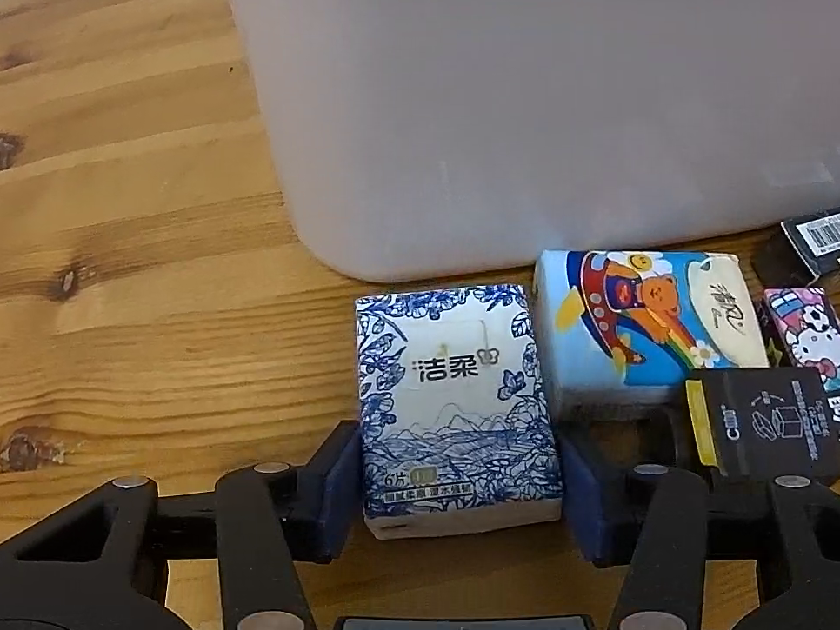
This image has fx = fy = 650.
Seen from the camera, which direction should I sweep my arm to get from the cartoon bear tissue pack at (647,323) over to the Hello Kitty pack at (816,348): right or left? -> right
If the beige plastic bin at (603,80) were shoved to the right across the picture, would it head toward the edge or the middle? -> the edge
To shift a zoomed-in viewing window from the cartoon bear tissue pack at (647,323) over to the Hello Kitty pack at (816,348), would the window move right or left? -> right
